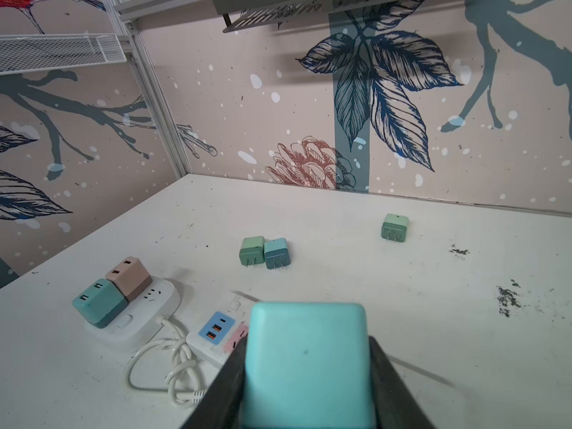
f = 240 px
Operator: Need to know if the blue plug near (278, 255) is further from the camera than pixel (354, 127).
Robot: nope
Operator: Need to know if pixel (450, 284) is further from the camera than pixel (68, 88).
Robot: nope
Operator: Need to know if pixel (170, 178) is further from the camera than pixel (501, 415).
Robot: yep
